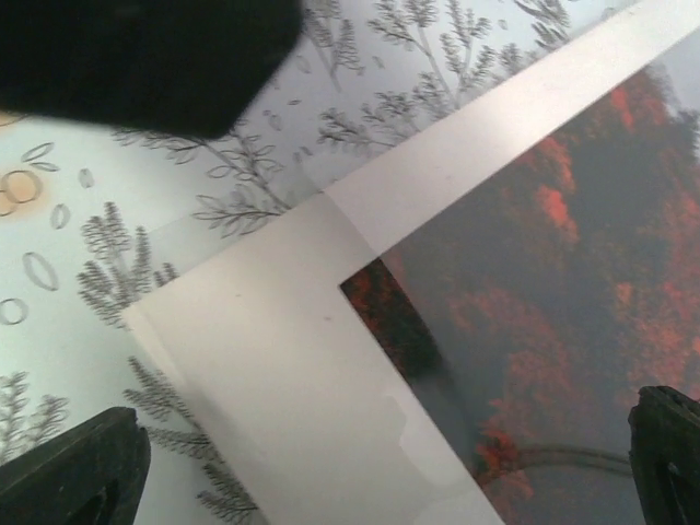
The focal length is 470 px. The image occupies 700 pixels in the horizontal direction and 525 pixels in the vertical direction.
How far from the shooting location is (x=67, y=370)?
0.379 feet

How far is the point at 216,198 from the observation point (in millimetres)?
136

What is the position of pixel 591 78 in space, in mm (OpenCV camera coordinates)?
(98, -75, 188)

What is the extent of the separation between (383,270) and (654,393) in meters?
0.077

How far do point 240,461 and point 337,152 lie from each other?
0.094 metres

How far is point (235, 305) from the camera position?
126 millimetres

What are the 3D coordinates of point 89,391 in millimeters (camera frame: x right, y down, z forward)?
(-64, 32, 116)

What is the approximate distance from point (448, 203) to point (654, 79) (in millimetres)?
123

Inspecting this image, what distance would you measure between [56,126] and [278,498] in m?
0.115

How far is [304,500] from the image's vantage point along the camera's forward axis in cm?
12.2

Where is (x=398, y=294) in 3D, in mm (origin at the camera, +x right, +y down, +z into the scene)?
(15, 10, 141)

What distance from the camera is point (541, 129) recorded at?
173 millimetres

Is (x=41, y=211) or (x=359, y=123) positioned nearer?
(x=41, y=211)

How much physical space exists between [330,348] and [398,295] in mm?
26

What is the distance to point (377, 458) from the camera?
0.129 meters

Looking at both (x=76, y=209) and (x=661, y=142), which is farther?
(x=661, y=142)

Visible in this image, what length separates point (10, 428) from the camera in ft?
0.359

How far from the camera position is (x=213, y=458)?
12.1cm

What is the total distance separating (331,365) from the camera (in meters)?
0.131

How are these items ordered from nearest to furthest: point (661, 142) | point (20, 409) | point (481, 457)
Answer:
point (20, 409) → point (481, 457) → point (661, 142)

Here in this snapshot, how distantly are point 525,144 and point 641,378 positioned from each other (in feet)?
0.303

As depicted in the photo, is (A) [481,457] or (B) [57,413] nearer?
(B) [57,413]

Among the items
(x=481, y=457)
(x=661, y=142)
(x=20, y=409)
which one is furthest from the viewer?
(x=661, y=142)
